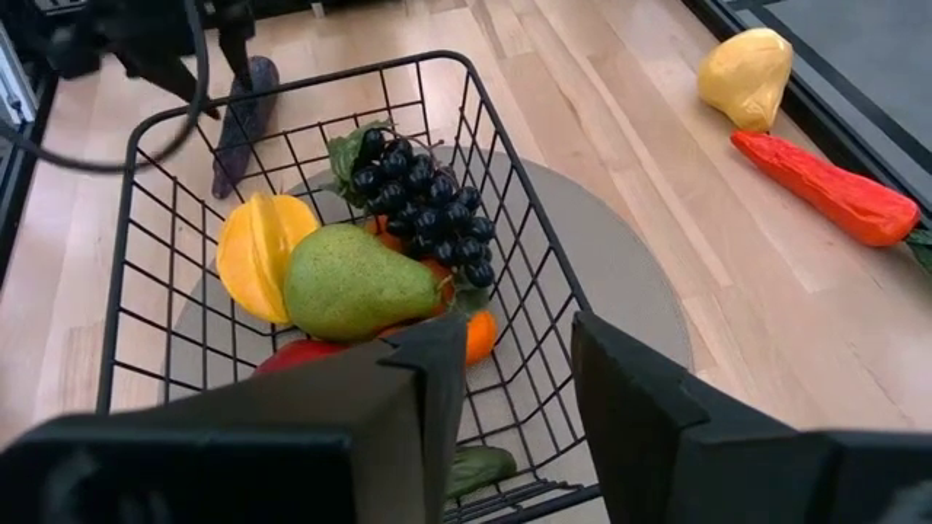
If the green pear is the target, is a leftward correction in the camera view the wrong move? no
Would a gripper starting at the left edge of the image have less or more risk of hitting the yellow mango than one at the right edge? more
If this photo were placed immediately to the right of another photo, would the yellow mango be closer to the join than to this photo's outer edge? yes
Which word, left or right, makes 'the green pear is not to the ___ of the gripper' false from the camera's view? left
